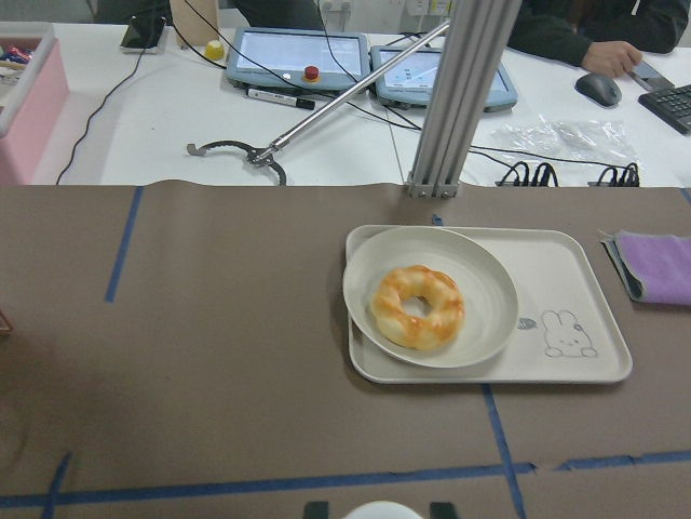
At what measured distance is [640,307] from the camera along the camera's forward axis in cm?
61.1

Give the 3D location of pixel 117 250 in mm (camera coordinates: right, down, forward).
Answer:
(-273, -14, 600)

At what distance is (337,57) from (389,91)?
16.0 cm

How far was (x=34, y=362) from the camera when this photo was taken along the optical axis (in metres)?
0.50

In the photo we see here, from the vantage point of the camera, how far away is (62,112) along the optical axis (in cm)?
93.8

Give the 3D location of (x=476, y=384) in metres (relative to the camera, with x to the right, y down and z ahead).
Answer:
(0.136, 0.127, 0.524)

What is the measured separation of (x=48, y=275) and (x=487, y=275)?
20.03 inches

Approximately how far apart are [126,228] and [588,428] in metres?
0.57

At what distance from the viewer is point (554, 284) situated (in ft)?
2.04

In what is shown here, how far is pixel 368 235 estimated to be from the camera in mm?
645

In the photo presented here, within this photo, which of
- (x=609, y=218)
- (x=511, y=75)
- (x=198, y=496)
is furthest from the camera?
(x=511, y=75)

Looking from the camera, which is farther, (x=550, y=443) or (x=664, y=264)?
(x=664, y=264)

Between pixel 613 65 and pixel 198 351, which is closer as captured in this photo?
pixel 198 351

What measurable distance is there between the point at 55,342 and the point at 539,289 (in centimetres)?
54.6

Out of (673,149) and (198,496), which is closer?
(198,496)

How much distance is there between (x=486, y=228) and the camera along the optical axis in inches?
26.23

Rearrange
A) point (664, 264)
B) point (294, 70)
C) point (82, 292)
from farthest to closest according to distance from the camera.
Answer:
point (294, 70), point (664, 264), point (82, 292)

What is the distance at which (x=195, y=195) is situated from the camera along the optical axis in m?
0.67

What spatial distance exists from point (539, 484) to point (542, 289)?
0.785 ft

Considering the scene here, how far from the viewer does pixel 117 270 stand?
0.58 m

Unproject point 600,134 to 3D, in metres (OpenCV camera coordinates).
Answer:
(0.528, -0.265, 1.039)

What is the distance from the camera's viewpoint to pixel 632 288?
24.53 inches

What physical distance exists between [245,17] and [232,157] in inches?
25.21
